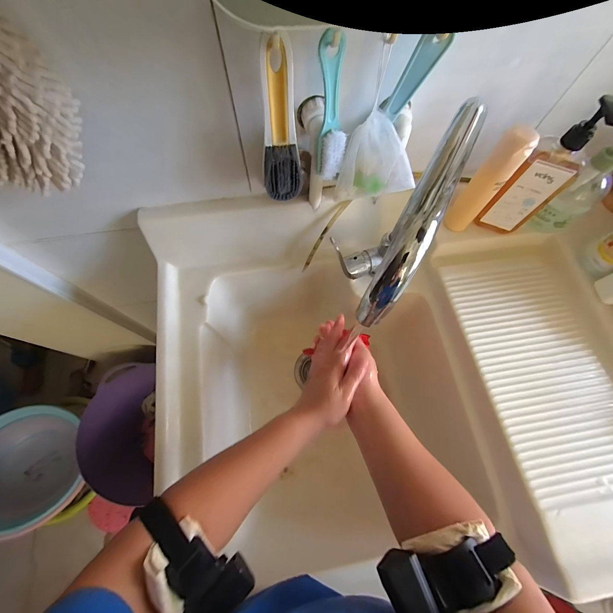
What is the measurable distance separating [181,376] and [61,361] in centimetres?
108.1

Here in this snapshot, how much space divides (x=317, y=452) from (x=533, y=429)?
0.39 m

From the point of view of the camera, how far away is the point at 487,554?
238mm

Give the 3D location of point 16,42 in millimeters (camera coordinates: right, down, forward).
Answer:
(-244, -222, 241)

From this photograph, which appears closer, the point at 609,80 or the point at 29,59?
the point at 29,59

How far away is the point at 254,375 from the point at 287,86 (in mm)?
599

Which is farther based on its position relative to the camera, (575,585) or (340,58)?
(575,585)

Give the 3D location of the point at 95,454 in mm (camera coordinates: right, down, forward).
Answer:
(-642, 449, 870)

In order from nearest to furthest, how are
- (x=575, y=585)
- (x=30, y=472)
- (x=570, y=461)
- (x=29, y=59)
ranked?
1. (x=29, y=59)
2. (x=575, y=585)
3. (x=570, y=461)
4. (x=30, y=472)

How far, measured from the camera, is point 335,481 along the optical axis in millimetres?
588

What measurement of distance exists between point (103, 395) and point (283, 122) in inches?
37.39

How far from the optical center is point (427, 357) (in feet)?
1.76

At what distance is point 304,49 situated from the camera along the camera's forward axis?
30.0 cm

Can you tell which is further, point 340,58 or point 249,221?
point 249,221

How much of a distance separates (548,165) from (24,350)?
1.63m

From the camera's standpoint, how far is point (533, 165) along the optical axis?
384 mm

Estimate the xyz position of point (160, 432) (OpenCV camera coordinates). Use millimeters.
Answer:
(-212, 182, 414)

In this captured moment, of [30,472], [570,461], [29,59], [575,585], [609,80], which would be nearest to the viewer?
[29,59]

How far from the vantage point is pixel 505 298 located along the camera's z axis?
0.47 metres

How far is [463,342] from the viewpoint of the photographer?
0.45 metres

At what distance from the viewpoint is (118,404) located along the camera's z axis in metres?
0.91

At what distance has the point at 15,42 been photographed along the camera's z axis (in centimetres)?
23.9

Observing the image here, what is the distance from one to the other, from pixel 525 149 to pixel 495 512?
49.2 cm
